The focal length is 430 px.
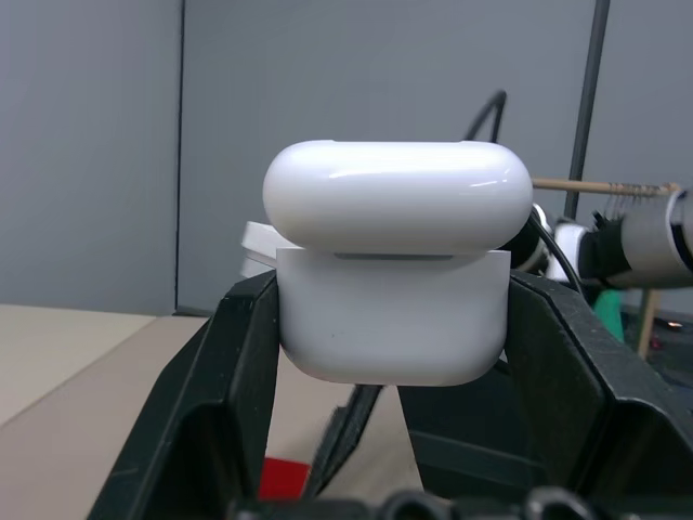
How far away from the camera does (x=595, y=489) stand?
0.06 m

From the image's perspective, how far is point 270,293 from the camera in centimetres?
9.0

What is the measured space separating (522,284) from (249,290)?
56 millimetres

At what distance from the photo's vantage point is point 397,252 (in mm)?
83

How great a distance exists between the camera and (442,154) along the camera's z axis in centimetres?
7.8

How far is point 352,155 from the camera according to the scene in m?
0.08

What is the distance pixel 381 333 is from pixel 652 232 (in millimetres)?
290

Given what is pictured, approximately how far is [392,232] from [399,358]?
0.03 meters

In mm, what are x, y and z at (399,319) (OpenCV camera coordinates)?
(11, 12, 89)

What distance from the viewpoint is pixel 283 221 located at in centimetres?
8.0

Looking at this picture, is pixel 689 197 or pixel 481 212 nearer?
pixel 481 212

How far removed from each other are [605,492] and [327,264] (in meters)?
0.06

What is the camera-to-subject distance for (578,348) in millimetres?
65

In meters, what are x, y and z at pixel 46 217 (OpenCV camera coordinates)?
(-0.619, -0.093, 0.869)

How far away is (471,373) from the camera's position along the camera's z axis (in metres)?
0.09

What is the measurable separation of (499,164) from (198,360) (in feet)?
0.20

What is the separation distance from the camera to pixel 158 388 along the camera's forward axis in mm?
63

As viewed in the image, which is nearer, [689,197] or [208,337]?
[208,337]

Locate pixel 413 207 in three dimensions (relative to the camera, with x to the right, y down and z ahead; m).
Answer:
(0.012, -0.010, 0.077)

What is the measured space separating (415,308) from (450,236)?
0.02 meters

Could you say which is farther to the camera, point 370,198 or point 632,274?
point 632,274
